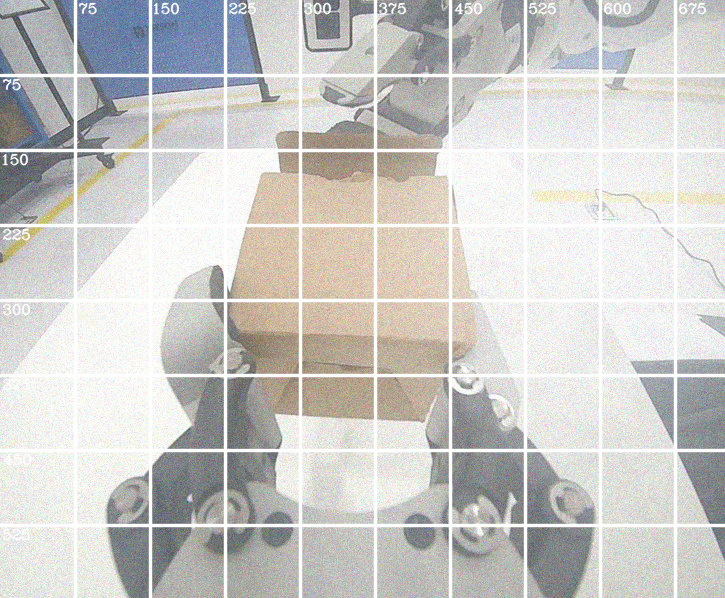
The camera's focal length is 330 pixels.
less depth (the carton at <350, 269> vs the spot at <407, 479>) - the carton at <350, 269>
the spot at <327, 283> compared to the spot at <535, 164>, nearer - the spot at <327, 283>
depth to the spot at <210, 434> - 7.3 cm
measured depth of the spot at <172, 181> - 186.3 cm
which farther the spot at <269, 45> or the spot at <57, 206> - the spot at <269, 45>
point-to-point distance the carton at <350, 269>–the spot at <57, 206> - 246.2 cm
